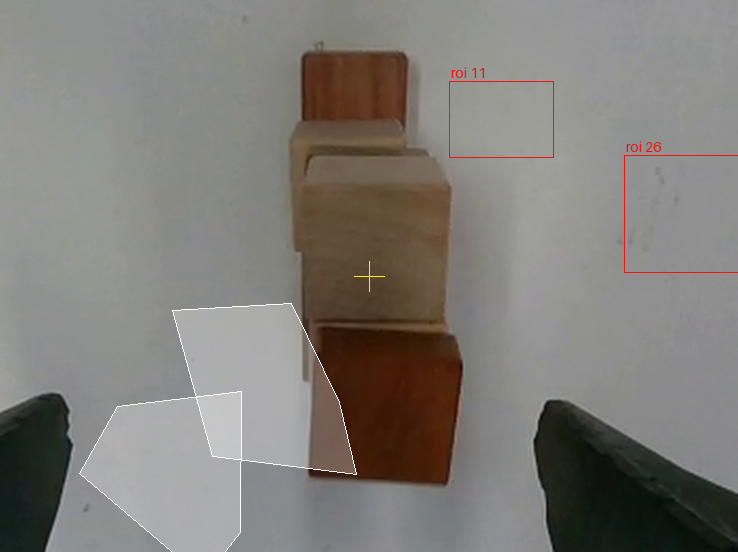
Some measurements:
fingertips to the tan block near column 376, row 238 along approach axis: 4cm
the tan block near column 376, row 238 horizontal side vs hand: right
